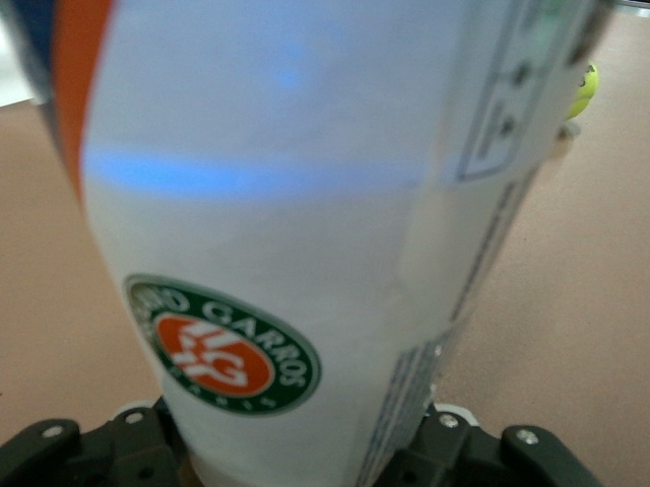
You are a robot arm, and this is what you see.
Depth reading at the surface at [22, 375], in centimeters?
Approx. 17.1 centimeters

How far away does the surface at [565, 392] sit from the point where this was shot, in centimeters?
Approx. 17.7 centimeters

Out of the surface at [65, 250] and the surface at [135, 307], which is closer in?
The surface at [135, 307]

please estimate depth for the surface at [100, 142]
Report lengths in centimeters.
Approx. 5.4 centimeters

